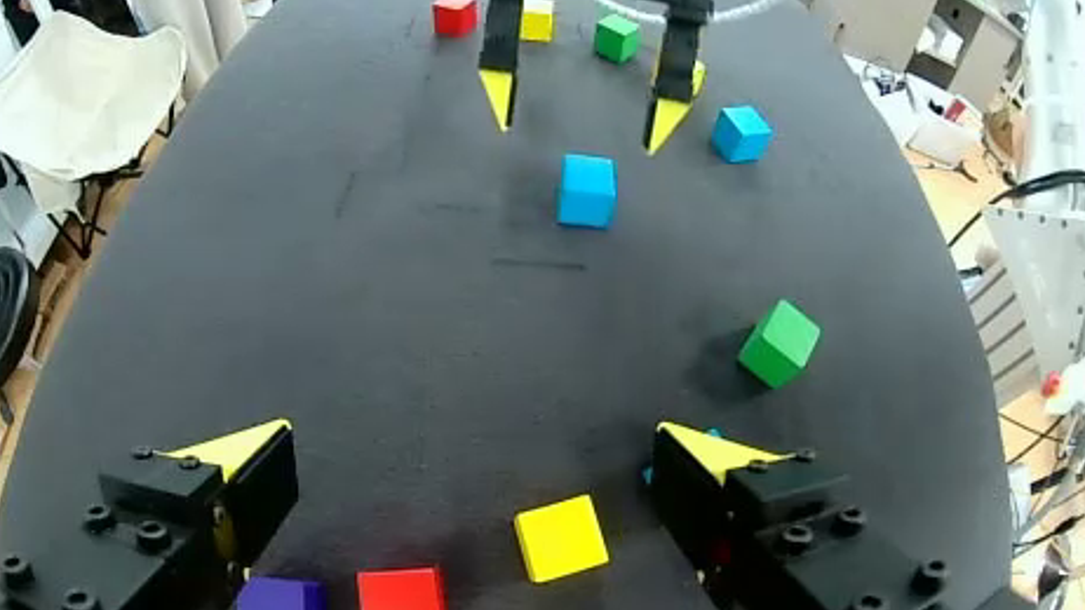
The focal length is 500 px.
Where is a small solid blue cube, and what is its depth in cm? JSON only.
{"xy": [585, 191], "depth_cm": 27.3}
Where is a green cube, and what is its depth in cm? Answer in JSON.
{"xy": [780, 346], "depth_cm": 21.1}
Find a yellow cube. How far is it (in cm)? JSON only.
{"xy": [560, 538], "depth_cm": 16.8}
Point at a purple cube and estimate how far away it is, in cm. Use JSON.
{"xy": [278, 608], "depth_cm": 14.7}
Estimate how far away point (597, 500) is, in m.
0.201
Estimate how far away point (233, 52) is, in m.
0.436
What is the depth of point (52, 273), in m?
1.112
